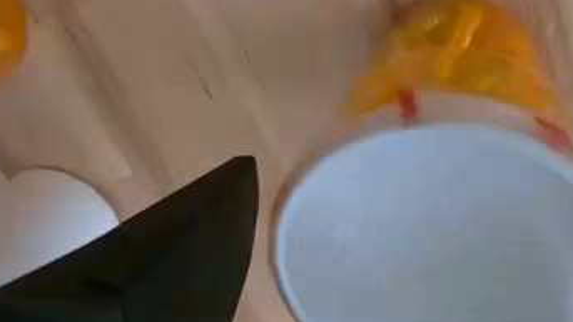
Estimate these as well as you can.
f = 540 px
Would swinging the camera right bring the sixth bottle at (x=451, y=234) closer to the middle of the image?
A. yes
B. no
A

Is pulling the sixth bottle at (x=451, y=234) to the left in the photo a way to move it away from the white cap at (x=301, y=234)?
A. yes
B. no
B

